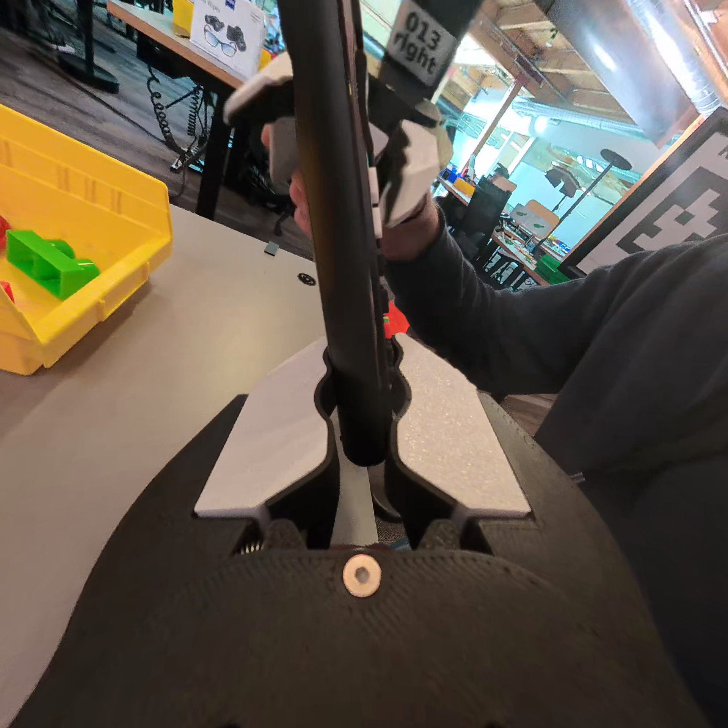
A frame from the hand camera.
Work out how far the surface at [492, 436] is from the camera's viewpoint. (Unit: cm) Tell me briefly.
The surface at [492, 436] appears at a camera distance of 7.9 centimetres.
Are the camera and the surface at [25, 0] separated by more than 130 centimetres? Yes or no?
Yes.
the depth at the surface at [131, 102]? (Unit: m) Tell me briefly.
Seen from the camera, the surface at [131, 102] lies at a depth of 2.592 metres.
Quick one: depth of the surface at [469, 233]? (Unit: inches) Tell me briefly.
Measured from the camera, the surface at [469, 233] is 96.1 inches away.
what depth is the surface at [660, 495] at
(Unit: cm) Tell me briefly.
The range from the camera to the surface at [660, 495] is 21.8 centimetres.
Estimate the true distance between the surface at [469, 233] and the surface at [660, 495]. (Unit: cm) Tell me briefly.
Going straight from the surface at [469, 233] to the surface at [660, 495] covers 257.8 centimetres.
